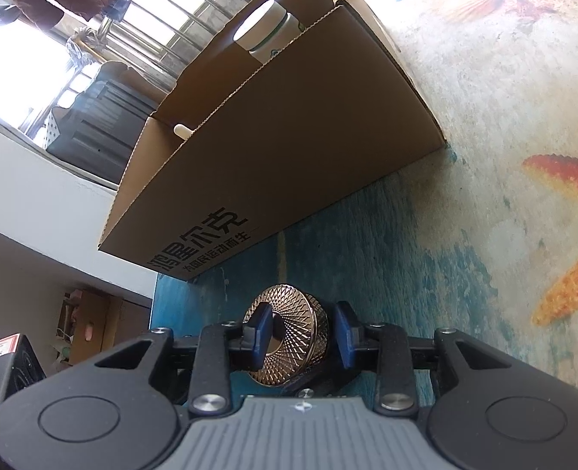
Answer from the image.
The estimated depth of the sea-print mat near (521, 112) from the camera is 13.9 centimeters.
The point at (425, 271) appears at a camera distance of 15.6 centimeters.
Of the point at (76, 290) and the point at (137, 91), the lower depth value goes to the point at (76, 290).
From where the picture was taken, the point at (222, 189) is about 20.4 centimeters away.
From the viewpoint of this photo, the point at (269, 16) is 20.6 centimeters away.
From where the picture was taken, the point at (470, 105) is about 16.8 centimeters away.
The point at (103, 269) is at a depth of 86.1 centimeters.
